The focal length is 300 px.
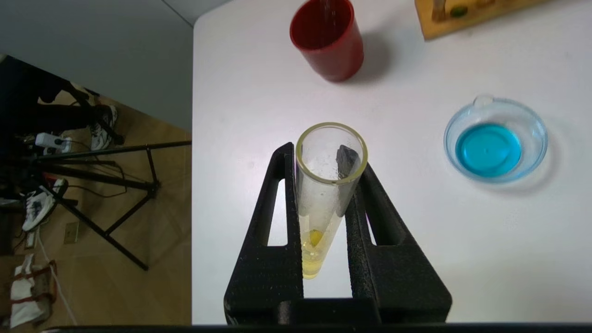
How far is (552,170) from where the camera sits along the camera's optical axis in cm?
30.7

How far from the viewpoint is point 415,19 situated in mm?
412

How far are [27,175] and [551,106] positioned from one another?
58.34 inches

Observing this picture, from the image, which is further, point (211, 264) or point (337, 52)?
point (211, 264)

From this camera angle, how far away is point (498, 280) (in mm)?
303

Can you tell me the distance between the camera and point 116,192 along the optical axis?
1786 mm

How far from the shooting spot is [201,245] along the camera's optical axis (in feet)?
1.539

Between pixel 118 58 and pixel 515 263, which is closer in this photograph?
pixel 515 263

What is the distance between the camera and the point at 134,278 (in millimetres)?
1559

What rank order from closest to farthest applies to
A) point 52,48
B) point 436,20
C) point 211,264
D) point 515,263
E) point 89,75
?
point 515,263 → point 436,20 → point 211,264 → point 52,48 → point 89,75

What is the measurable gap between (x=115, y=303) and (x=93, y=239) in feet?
1.439

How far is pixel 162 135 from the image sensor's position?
5.655 ft

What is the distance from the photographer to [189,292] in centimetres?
139.0

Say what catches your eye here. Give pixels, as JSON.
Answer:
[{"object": "tube", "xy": [332, 152]}]

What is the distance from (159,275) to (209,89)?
50.78 inches

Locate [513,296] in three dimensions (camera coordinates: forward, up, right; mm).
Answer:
(295, -132, 220)

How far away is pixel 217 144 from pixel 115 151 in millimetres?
972

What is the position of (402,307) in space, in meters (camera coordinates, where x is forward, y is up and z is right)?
(0.066, -0.032, 0.024)
